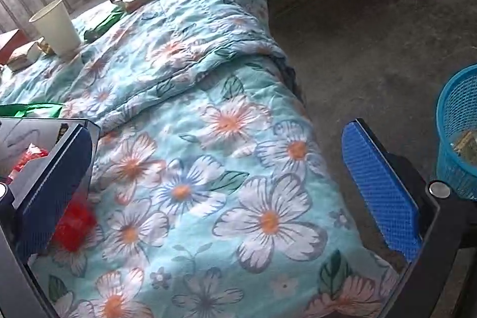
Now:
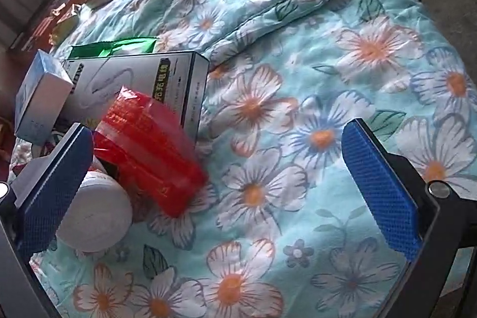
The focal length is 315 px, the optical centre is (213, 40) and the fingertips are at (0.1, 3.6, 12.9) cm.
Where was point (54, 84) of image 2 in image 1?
out of view
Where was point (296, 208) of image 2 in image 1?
[160, 244]
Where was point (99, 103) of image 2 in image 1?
[12, 156]
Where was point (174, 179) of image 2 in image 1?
[70, 221]
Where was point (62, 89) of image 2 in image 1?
out of view
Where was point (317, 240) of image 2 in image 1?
[174, 267]
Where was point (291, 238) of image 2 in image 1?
[155, 266]
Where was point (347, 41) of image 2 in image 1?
[209, 116]
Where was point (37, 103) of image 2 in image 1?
out of view
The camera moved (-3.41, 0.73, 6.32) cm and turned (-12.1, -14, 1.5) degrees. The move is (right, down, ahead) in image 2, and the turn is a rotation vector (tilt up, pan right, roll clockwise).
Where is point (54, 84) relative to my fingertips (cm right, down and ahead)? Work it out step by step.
In image 1: out of view, so can't triangulate
Depth by eye: about 24.5 cm
Right of the camera: about -13.8 cm
Down from the camera: about 3.8 cm
Offset = (right, down, depth) - fingertips = (-13.8, 3.8, 24.5) - (0.1, 3.6, 12.9) = (-13.9, 0.2, 11.6) cm
Between the fingers? no
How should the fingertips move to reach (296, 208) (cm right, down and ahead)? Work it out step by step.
In image 1: (160, 244)
Lens distortion: too large to triangulate
Depth by eye: about 16.5 cm
Right of the camera: about 5.0 cm
Down from the camera: about 10.1 cm
Offset = (right, down, depth) - fingertips = (5.0, 10.1, 16.5) - (0.1, 3.6, 12.9) = (4.9, 6.5, 3.6) cm
Between the fingers? no
